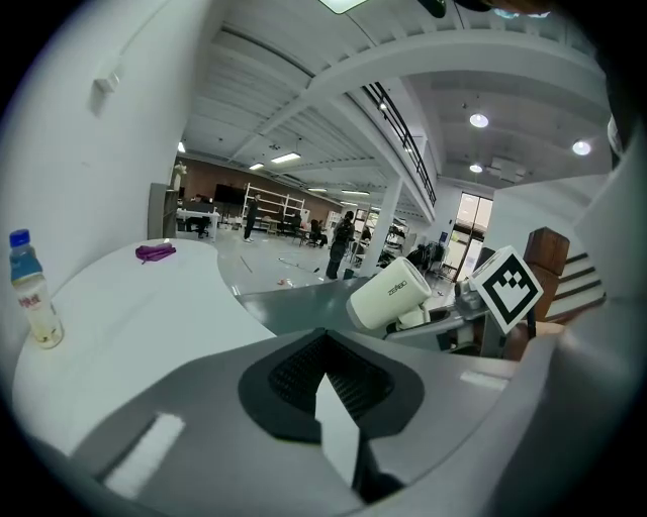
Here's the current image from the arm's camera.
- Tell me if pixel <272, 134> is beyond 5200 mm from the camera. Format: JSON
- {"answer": false}
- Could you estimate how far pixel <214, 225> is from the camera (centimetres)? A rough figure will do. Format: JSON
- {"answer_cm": 371}
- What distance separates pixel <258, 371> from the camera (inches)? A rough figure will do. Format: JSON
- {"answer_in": 2}
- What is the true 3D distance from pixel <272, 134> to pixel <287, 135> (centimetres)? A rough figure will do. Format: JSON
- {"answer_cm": 36}
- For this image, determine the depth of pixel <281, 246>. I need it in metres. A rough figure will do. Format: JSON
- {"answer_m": 4.92}
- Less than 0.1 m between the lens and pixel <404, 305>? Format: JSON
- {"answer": false}
